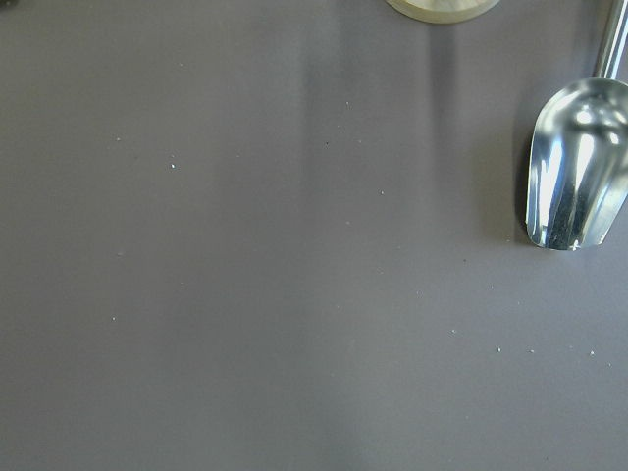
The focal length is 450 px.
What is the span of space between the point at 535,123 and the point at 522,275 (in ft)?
0.471

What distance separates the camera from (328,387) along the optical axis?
16.04 inches

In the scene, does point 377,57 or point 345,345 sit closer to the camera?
point 345,345

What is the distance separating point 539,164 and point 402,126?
0.409 feet

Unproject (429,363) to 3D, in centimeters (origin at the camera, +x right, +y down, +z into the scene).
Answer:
(10.2, 11.6, 40.6)

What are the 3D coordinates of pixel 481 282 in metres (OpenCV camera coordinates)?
(0.151, 0.044, 0.412)

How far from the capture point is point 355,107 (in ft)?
1.429

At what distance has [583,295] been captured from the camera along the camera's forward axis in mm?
407

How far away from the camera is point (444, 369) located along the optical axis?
1.327 ft

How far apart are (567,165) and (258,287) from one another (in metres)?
0.295

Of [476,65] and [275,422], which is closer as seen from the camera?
[275,422]

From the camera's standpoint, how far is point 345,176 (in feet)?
1.406

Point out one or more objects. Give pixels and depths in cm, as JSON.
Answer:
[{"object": "metal scoop", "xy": [574, 167], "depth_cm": 39.6}]

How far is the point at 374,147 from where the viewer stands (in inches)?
16.94

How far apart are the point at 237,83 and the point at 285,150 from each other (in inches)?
3.23

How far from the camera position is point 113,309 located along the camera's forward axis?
42.4 cm

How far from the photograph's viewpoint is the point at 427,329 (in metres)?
0.409
